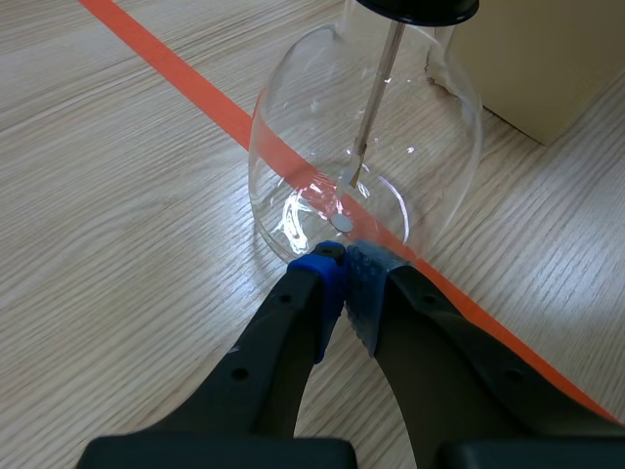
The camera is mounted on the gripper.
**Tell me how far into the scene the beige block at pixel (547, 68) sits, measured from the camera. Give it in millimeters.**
I'd estimate 223 millimeters.

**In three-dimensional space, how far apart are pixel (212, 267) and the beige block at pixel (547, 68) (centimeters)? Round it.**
They're about 22 centimeters apart.

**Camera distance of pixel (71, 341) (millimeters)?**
About 159 millimeters.

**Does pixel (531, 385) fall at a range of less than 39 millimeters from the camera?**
No.

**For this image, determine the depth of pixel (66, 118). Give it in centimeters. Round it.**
Approximately 22 centimeters.

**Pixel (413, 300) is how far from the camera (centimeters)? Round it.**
Depth: 9 centimeters.

